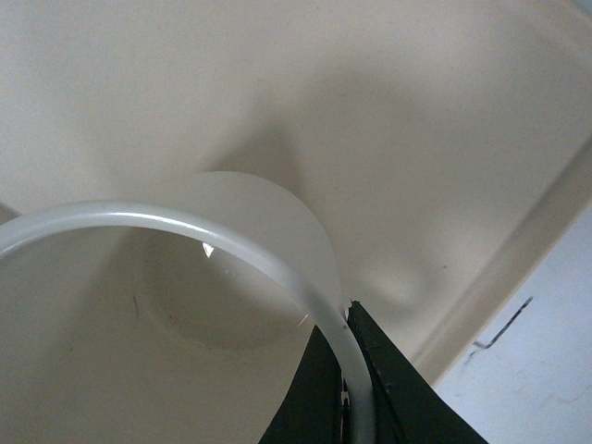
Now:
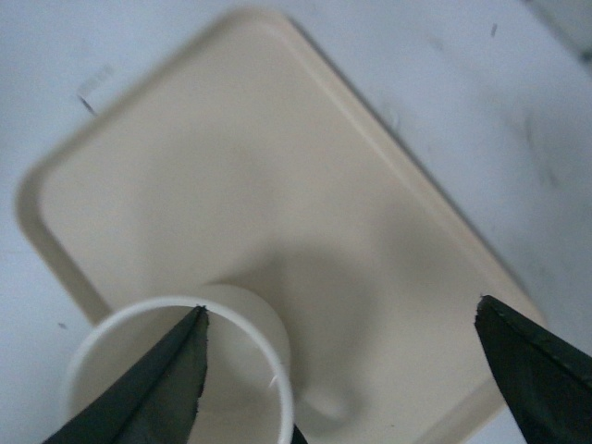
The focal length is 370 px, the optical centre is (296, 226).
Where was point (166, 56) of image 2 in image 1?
out of view
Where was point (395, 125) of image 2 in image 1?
out of view
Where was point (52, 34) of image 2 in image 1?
out of view
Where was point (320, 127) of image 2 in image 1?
out of view
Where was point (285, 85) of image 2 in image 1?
out of view
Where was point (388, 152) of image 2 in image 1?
out of view
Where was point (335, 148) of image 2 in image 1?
out of view
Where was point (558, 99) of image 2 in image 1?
out of view
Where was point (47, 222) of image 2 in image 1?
out of view
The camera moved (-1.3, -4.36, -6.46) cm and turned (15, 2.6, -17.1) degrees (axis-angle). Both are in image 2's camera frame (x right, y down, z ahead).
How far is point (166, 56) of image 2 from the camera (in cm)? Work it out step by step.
Same point in image 1: out of view, so can't triangulate
Depth by eye ~ 25.3 cm
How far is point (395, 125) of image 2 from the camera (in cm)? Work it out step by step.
Same point in image 1: out of view, so can't triangulate
Depth by eye ~ 24.5 cm
